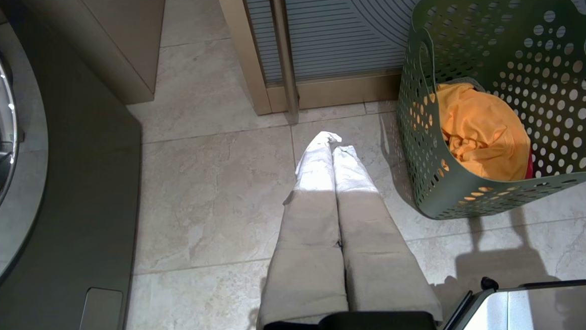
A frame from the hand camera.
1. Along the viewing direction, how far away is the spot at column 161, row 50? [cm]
Somewhere near 106.5 cm.
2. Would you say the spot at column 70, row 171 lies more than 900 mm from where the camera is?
no
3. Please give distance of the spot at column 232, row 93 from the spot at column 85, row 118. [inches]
Approximately 16.8 in.
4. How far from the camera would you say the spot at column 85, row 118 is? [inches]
25.2 in or so.
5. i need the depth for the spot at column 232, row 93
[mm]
About 985 mm.
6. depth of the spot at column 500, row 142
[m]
Estimated at 0.675 m.
